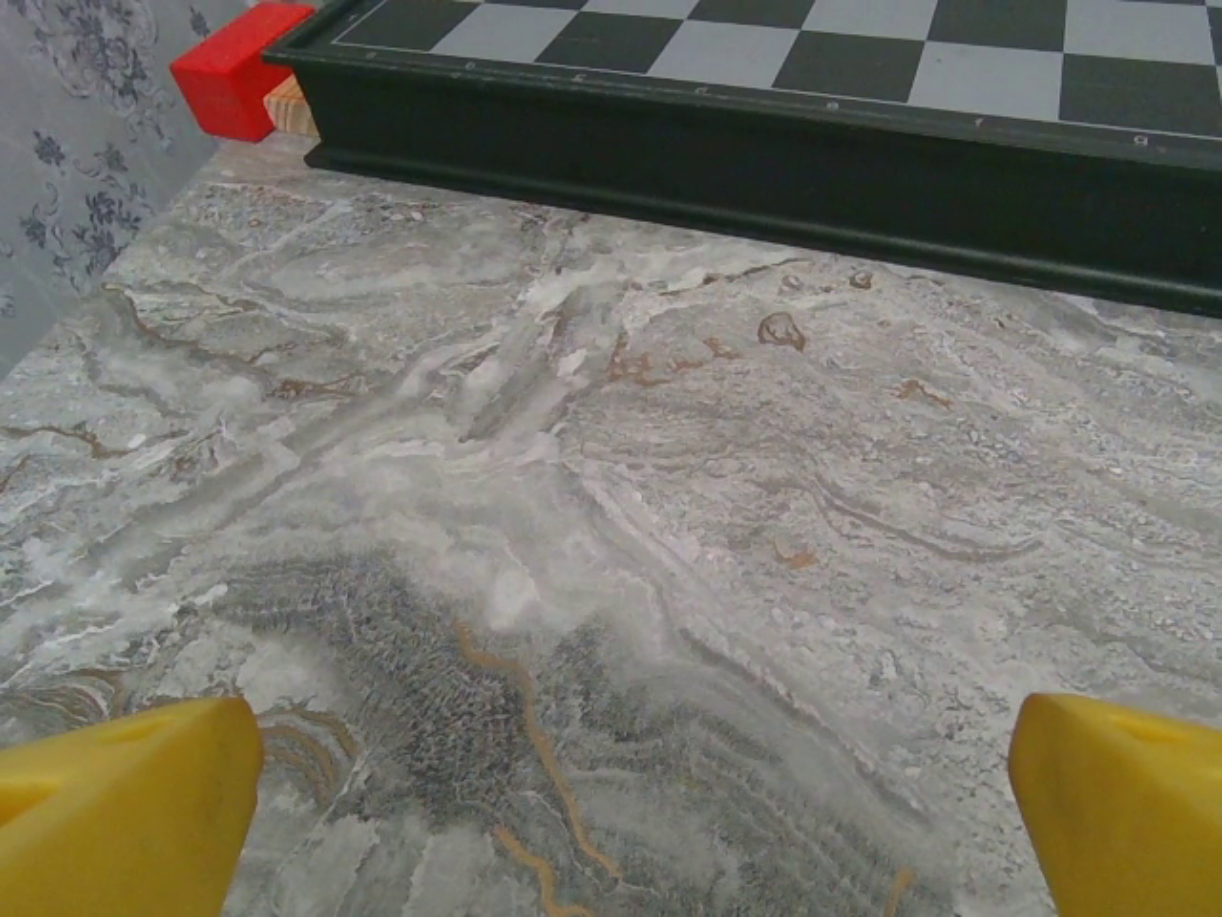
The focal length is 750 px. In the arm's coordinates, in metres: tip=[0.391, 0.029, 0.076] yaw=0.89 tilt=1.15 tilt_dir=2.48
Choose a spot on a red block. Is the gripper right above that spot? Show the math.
Red block: pixel (222, 77)
Where the gripper would land: (648, 854)
Gap right in the image ≈ -0.158 m
Gap up in the image ≈ 0.265 m
Image right, in the arm's axes = (cos(yaw), sin(yaw)) = (cos(0.89), sin(0.89)) = (0.629, 0.777)
Image up, in the arm's axes = (-sin(yaw), cos(yaw)) = (-0.777, 0.629)
Move = gap right × image right + gap up × image up = -0.158 × (0.629, 0.777) + 0.265 × (-0.777, 0.629) = (-0.305, 0.044) m
Goal = tip + move = (0.391, 0.029) + (-0.305, 0.044) = (0.086, 0.073) m
Length of the move = √((-0.305)² + 0.044²) = 0.308 m
Lined up (within 0.02 m)? 0.308 ≥ 0.02, so no
